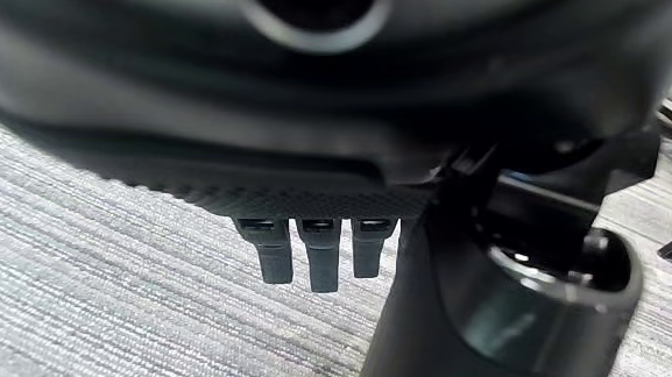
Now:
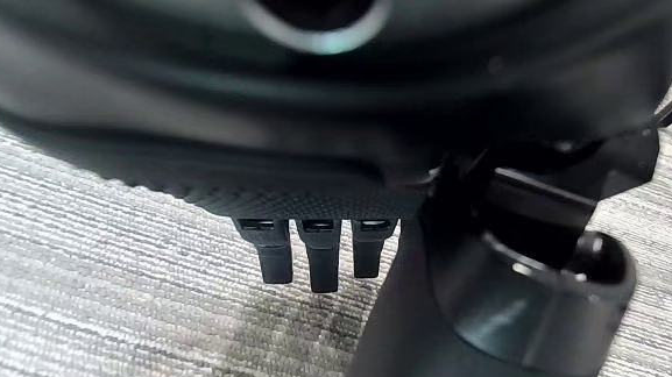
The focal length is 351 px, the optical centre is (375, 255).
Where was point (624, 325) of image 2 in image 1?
out of view
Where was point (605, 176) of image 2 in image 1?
on the gripper
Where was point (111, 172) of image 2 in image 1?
on the gripper
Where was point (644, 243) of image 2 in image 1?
out of view
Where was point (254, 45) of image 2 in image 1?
on the gripper
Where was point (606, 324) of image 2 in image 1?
on the gripper
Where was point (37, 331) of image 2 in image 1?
out of view
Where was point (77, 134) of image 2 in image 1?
on the gripper
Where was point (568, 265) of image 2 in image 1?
on the gripper
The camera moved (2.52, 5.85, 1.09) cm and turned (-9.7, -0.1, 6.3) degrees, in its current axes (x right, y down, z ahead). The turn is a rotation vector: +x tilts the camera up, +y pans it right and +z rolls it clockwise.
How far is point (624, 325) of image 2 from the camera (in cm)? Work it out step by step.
Same point in image 1: out of view, so can't triangulate
Depth ≈ 26.9 cm
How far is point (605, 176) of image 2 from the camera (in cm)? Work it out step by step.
Same point in image 1: it moves with the camera, so can't triangulate
Depth ≈ 6.4 cm
